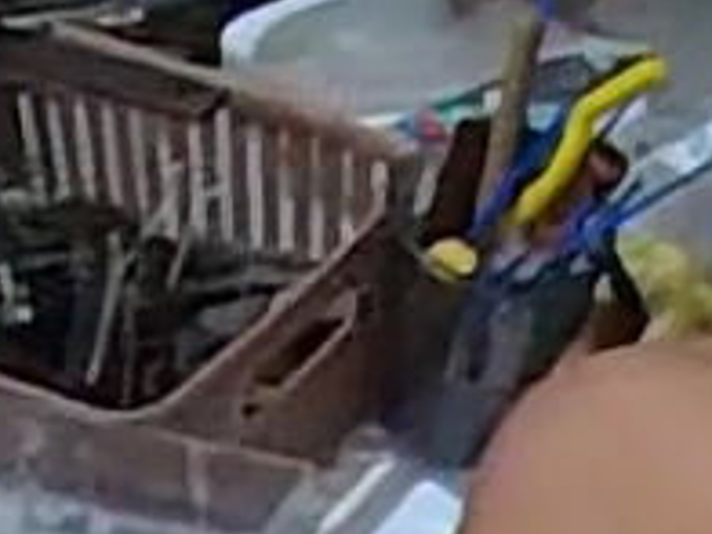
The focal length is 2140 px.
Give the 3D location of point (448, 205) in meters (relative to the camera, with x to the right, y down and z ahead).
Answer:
(0.034, -0.023, 0.786)

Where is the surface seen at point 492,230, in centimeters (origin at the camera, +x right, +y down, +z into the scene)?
(5.0, -1.3, 78.7)

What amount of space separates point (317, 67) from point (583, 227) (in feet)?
0.764

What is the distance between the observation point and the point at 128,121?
0.875m

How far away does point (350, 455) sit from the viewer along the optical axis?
0.842 meters

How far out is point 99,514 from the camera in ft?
2.407

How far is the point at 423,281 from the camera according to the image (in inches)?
30.90

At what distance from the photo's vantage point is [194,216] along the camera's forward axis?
0.915 m

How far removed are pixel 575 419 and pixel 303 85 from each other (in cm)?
37.7

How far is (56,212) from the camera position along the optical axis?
0.906m

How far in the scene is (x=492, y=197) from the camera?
78.9cm

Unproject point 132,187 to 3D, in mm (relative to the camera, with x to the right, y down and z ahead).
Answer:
(-94, -34, 920)

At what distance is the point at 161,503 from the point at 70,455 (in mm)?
35

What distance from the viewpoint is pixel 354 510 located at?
0.851 metres

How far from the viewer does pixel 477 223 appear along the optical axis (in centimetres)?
79.0
